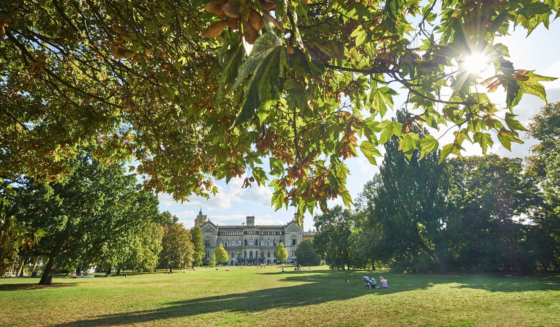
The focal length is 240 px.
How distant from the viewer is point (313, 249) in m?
54.8

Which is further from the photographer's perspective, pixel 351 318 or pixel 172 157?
pixel 351 318

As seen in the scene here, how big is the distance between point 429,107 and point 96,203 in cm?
2468

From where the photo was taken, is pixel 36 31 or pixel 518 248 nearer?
pixel 36 31

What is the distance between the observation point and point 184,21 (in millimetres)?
3688

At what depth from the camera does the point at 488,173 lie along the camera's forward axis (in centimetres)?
2467

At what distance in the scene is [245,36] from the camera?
0.79m

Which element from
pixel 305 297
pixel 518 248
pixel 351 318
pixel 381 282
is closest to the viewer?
pixel 351 318

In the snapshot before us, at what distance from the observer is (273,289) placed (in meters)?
17.5

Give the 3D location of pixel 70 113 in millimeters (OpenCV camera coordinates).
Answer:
(-4769, -1134, 5426)

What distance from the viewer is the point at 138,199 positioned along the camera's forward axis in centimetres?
2417

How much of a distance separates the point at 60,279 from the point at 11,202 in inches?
605

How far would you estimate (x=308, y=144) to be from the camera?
266cm

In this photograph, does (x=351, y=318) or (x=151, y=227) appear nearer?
(x=351, y=318)

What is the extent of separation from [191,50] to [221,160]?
1717 mm

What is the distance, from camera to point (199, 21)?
11.9 feet

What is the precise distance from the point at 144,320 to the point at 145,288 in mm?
11706

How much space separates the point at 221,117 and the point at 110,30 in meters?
2.72

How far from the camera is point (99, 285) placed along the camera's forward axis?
21000mm

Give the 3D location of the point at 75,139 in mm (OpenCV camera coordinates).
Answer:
(-4895, -563, 5715)

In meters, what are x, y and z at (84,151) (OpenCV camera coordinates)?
(-16.27, -0.96, 19.88)

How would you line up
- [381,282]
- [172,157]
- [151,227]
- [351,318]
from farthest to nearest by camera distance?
[151,227]
[381,282]
[351,318]
[172,157]

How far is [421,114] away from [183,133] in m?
5.03
